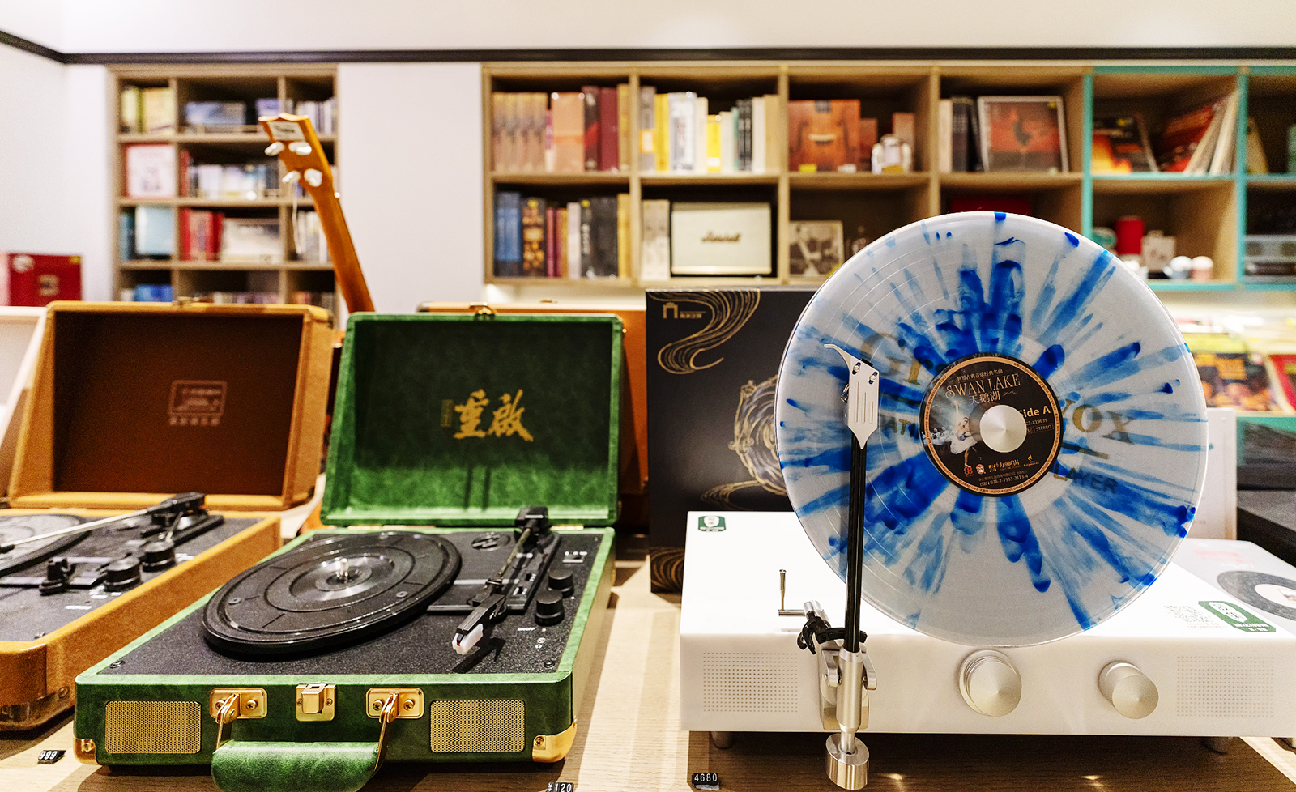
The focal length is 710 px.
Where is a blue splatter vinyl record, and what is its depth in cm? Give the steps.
Location: (998, 427)
Edges: (878, 240), (1111, 613)
Span in pixels = √((1111 - 878)² + (613 - 240)²) = 440 px
Actual span ≈ 32.4 cm
Distance = focal length · actual span / span in pixels = 710 · 32.4 / 440 = 52.3 cm
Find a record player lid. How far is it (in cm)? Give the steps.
Location: (475, 420)
Edges: (332, 436), (620, 405)
Span in pixels = √((620 - 332)² + (436 - 405)²) = 290 px
Actual span ≈ 36.2 cm
Distance = focal length · actual span / span in pixels = 710 · 36.2 / 290 = 88.6 cm
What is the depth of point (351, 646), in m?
0.603
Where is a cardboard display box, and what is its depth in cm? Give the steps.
Location: (713, 409)
Edges: (677, 590), (734, 289)
Span in pixels = √((734 - 677)² + (590 - 289)²) = 306 px
Actual span ≈ 33.4 cm
Distance = focal length · actual span / span in pixels = 710 · 33.4 / 306 = 77.5 cm
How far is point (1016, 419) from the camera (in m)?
0.523
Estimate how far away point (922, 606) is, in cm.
52.8
